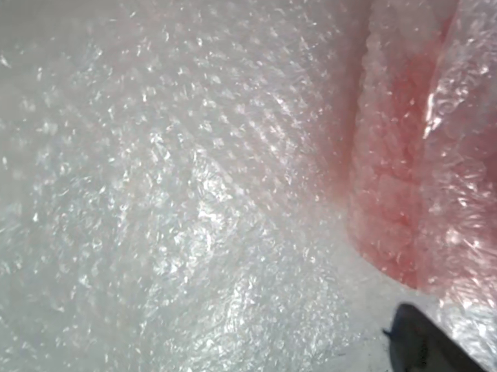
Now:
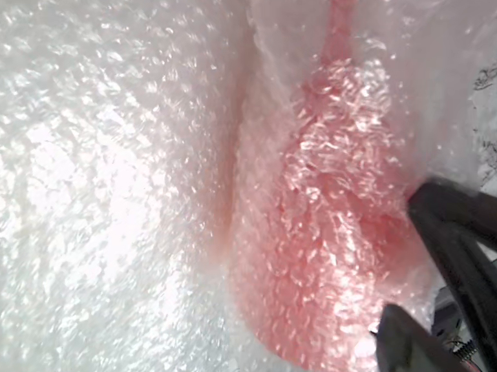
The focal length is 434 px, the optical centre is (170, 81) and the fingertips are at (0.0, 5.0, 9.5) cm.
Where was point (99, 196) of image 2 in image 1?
[190, 196]
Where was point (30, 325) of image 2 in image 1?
[125, 299]
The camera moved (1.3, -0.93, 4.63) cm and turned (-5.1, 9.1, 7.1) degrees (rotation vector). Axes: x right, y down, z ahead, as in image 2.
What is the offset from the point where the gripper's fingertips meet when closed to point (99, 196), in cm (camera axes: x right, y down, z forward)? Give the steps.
In image 1: (190, 196)
Lens distortion: small
Corrected for the turn = (190, 196) rotated by (5.1, -9.1, -7.1) degrees = (133, 157)
Shift in y = 157 − 196 = -39 px
Pixels from centre = 157 − 81 = 76 px
Depth = (focal length × move down − pixels from centre × move ahead) ÷ shift = (434 × (-0.93) − 76 × 4.63) ÷ (-39) = (-403.62 − 351.88) ÷ (-39) = -755.5 ÷ (-39) = 19.4 cm
Right of the camera ≈ -3.2 cm
Down from the camera ≈ 4.8 cm
From the fingertips = (right, down, depth) − fingertips = (-3.2, 4.8, 19.4) − (0.0, 5.0, 9.5) = (-3.2, -0.2, 9.9) cm
If I closed now, would that point be between the fingertips? no
